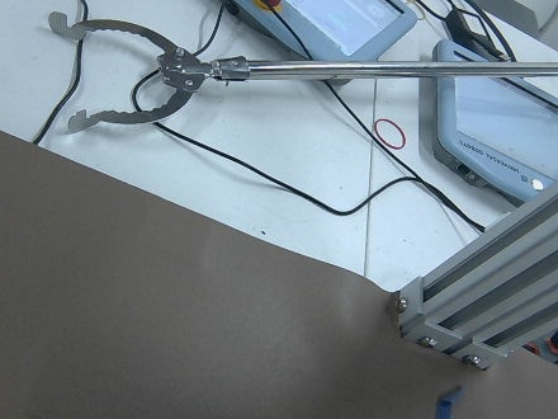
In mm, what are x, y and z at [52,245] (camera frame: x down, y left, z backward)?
(18, 115, -295)

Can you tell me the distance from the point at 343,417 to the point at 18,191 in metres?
0.208

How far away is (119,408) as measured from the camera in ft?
0.876

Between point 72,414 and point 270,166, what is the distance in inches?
13.14

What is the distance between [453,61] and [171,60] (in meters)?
0.340

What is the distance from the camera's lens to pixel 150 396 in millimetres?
276

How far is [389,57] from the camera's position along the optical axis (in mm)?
751

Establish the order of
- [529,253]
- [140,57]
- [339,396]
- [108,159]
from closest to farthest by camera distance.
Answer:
[529,253]
[339,396]
[108,159]
[140,57]

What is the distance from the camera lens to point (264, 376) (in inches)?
12.15

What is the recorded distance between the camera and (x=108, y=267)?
0.302m

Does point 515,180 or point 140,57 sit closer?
point 140,57

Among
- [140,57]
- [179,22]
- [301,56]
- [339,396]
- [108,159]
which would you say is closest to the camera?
[339,396]

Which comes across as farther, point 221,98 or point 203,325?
point 221,98

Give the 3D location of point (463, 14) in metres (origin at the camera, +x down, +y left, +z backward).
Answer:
(-0.290, -0.274, -0.886)

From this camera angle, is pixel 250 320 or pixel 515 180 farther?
pixel 515 180

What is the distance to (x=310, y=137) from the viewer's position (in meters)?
0.600

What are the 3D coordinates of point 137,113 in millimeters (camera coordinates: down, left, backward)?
(-80, 119, -489)

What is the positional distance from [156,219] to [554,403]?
0.924 ft

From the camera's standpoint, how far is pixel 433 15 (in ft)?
2.865

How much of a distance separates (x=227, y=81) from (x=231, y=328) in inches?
12.72

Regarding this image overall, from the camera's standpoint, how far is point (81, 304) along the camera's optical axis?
0.285 meters

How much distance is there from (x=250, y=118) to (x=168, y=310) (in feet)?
1.009

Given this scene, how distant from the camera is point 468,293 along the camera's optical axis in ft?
1.057
